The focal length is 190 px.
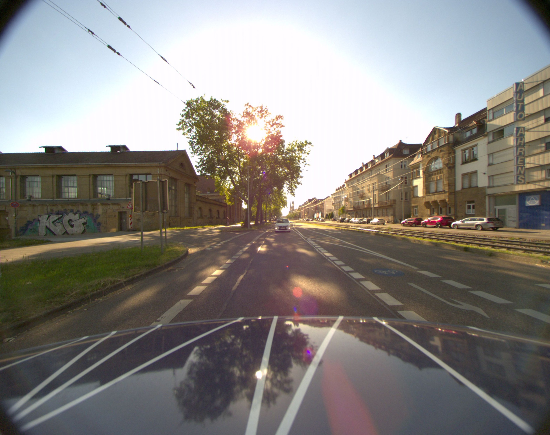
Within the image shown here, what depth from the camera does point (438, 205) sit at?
31981 millimetres

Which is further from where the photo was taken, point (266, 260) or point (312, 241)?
point (312, 241)

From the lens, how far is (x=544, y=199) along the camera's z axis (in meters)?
19.4

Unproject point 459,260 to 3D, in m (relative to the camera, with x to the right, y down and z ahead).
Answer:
(6.18, 1.38, 6.52)

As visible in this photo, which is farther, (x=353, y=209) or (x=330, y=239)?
(x=353, y=209)

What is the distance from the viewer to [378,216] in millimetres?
51435

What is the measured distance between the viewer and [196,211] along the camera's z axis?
32612 millimetres

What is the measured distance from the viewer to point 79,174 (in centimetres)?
2352

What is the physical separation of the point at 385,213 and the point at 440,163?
62.2ft

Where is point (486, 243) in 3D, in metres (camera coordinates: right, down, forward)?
(12.70, 1.43, 11.68)

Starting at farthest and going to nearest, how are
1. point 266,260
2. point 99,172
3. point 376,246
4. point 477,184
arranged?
point 477,184, point 99,172, point 376,246, point 266,260

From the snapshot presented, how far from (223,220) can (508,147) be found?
4845 cm

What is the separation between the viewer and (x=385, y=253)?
8.13 metres

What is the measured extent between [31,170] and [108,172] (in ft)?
30.5

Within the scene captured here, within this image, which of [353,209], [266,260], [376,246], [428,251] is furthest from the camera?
[353,209]

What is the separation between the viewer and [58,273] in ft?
16.9

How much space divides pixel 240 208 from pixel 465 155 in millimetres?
58345

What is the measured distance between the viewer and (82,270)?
547 centimetres

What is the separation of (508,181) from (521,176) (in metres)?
2.03

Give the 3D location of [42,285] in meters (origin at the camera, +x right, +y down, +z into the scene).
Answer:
(-5.28, 1.49, 4.37)

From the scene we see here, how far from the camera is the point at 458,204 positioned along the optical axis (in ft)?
93.6

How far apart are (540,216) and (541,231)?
2.71 m

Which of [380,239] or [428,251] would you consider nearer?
[428,251]
